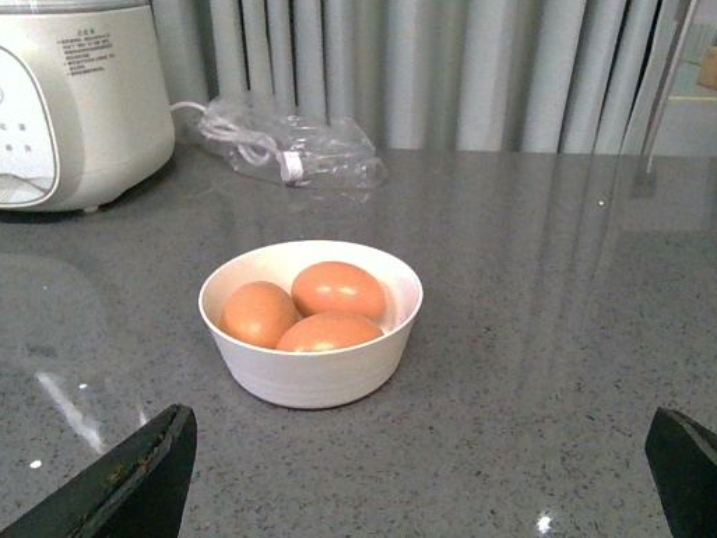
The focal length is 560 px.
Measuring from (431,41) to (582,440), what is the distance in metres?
0.540

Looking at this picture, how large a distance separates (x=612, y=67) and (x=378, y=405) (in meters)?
0.572

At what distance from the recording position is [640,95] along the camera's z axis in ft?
2.231

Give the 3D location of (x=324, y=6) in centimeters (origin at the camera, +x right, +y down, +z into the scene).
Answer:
(-3.8, -29.6, 64.2)

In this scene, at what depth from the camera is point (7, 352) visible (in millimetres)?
329

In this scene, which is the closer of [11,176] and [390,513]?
[390,513]

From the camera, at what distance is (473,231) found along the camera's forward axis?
1.600ft

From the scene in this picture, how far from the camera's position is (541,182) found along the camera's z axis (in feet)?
1.981

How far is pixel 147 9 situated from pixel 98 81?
0.391ft

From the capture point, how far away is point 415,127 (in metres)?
0.716

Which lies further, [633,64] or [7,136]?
[633,64]

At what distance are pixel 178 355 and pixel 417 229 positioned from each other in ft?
0.798

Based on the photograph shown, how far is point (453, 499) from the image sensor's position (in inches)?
9.26

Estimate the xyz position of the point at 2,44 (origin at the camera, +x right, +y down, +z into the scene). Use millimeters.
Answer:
(-261, -164, 417)

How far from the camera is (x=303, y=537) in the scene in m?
0.219

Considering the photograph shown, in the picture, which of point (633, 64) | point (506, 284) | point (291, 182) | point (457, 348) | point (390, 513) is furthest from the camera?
point (633, 64)

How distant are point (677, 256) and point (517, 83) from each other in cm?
33.9

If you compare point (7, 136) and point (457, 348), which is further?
point (7, 136)

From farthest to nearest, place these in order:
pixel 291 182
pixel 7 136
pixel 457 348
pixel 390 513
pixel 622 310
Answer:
pixel 291 182 > pixel 7 136 > pixel 622 310 > pixel 457 348 > pixel 390 513

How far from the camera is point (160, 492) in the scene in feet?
0.275

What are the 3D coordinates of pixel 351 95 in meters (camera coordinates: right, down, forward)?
(-0.008, -0.211, 0.691)

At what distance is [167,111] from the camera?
1.931 feet

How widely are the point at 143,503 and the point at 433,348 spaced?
265mm
